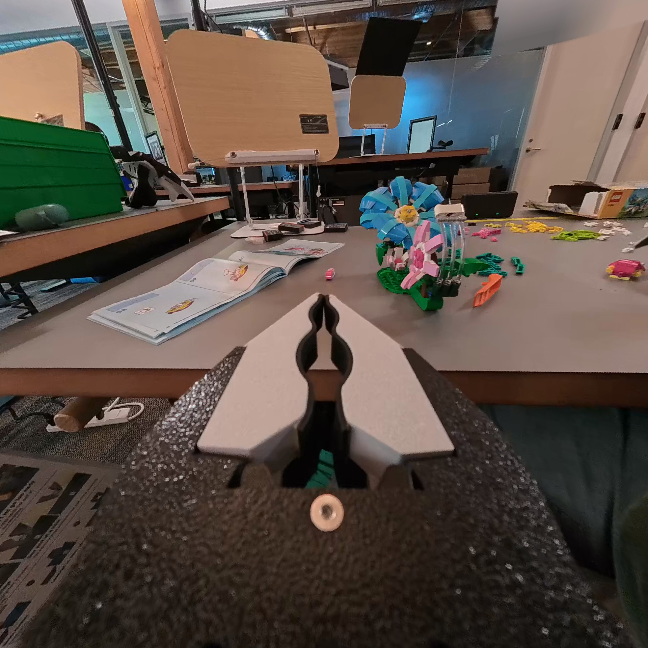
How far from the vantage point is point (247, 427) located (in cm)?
6.9

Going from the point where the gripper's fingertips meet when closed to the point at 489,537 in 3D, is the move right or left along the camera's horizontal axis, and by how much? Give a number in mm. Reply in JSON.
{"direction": "right", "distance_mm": 28}

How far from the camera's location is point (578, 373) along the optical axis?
18.3 centimetres

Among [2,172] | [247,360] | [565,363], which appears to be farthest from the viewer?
[2,172]

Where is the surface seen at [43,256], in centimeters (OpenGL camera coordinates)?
(-33.3, 8.0, -32.3)

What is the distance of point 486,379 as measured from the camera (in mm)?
191

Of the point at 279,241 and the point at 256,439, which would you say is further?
the point at 279,241

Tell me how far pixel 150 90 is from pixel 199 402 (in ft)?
10.935

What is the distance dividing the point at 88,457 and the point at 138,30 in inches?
121.03

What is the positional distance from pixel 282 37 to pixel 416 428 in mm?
4926

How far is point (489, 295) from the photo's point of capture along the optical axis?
289 millimetres

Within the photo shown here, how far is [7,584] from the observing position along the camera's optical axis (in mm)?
384

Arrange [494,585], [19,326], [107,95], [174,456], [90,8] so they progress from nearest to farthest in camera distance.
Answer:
[494,585] → [174,456] → [19,326] → [107,95] → [90,8]

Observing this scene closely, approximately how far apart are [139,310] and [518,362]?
14.09 inches

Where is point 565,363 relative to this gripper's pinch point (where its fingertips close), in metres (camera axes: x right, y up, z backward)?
(0.170, -0.043, -0.039)

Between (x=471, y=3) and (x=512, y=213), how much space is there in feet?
13.284

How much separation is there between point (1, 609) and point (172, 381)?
0.514m

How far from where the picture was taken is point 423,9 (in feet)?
9.862

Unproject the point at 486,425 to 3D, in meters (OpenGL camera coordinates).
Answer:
(0.042, -0.026, -0.070)

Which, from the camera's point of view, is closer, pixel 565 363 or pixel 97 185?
pixel 565 363

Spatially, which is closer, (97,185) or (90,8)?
(97,185)

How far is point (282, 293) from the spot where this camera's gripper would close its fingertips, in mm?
188

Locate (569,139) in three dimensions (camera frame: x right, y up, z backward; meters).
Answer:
(3.066, 2.303, -3.395)

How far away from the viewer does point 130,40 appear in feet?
10.679

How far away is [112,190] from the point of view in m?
0.529

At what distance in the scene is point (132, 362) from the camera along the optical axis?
0.719ft

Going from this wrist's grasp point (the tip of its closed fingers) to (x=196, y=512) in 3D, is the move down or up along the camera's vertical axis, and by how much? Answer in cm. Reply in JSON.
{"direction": "down", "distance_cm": 4.9}
